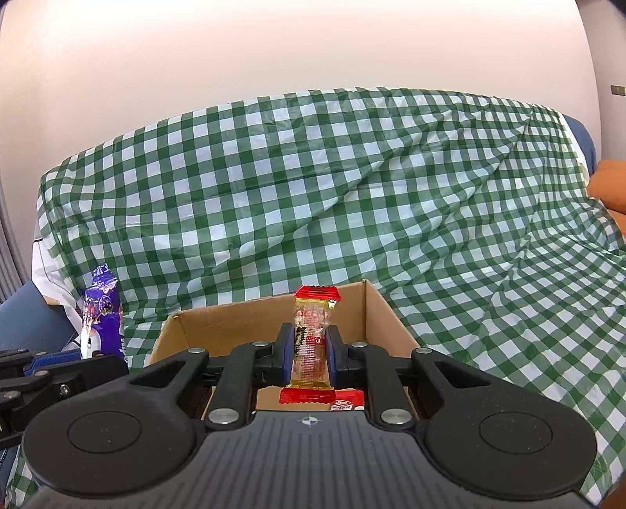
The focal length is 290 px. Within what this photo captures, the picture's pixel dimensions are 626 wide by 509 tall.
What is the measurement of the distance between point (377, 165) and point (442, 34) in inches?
23.56

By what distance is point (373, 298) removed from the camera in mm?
378

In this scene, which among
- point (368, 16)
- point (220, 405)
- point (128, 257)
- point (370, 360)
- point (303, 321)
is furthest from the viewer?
point (368, 16)

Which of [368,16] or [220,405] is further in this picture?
[368,16]

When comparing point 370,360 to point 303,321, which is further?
point 303,321

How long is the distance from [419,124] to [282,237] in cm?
43.7

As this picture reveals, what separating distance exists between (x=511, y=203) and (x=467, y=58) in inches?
20.35

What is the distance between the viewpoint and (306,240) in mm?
630

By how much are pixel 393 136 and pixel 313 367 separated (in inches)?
24.79

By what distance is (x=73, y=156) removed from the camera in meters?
0.546

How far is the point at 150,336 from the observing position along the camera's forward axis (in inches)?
20.70

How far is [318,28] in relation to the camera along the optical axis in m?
0.622

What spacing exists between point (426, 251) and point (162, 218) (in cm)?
58.3

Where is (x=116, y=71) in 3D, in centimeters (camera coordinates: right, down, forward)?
(-56.1, -55.6, 57.3)

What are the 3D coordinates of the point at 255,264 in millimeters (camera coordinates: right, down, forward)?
(-116, 5, 618)

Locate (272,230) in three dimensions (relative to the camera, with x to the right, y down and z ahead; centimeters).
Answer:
(-7.6, -6.6, 59.4)

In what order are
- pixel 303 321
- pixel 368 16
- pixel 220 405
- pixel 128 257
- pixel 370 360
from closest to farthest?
1. pixel 220 405
2. pixel 370 360
3. pixel 303 321
4. pixel 128 257
5. pixel 368 16

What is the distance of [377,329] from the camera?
37.8 centimetres

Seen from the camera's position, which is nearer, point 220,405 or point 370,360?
point 220,405

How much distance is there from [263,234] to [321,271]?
0.473ft

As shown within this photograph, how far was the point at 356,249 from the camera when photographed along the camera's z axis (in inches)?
24.85

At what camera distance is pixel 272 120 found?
0.594 meters

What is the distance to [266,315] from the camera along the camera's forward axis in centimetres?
39.2
